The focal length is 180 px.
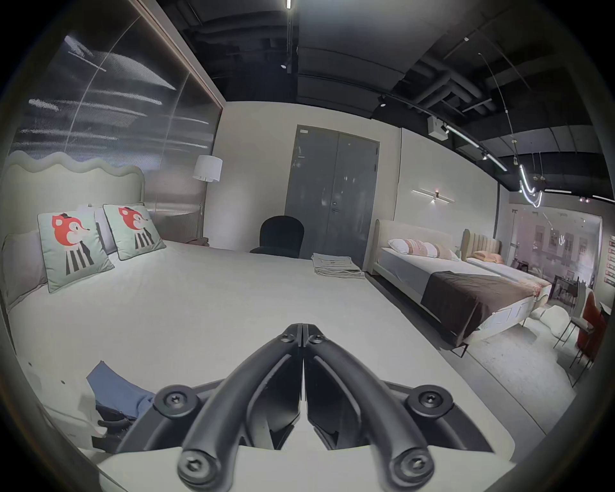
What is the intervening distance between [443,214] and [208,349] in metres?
4.083

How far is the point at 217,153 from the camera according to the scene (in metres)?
2.511

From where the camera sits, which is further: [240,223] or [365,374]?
[240,223]

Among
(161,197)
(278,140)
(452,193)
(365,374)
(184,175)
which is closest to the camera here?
(365,374)

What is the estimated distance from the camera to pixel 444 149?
2749 millimetres

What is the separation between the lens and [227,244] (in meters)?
2.761

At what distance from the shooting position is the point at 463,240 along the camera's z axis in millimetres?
3097

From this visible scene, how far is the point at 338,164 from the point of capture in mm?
2735

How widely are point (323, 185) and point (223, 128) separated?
6.564 ft

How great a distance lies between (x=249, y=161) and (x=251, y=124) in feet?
2.214

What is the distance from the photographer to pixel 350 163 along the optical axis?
2742 mm

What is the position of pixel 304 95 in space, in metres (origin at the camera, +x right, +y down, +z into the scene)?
(-0.045, -2.412, 2.256)

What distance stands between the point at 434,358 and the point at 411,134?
371.8 cm

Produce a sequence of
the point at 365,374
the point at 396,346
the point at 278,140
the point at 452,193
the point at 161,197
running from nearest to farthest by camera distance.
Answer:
the point at 365,374, the point at 396,346, the point at 161,197, the point at 278,140, the point at 452,193

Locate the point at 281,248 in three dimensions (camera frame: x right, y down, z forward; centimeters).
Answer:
(-27.4, 1.1, 189.1)

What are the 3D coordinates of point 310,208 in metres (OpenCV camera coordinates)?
(0.052, -0.611, 2.834)

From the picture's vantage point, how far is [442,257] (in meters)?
2.476

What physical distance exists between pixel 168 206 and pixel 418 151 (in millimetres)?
4126

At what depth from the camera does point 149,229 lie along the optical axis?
0.934 metres

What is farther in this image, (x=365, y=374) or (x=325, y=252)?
(x=325, y=252)

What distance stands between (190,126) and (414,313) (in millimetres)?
3498

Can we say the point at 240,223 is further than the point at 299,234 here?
Yes

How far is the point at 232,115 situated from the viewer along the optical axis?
2416 millimetres
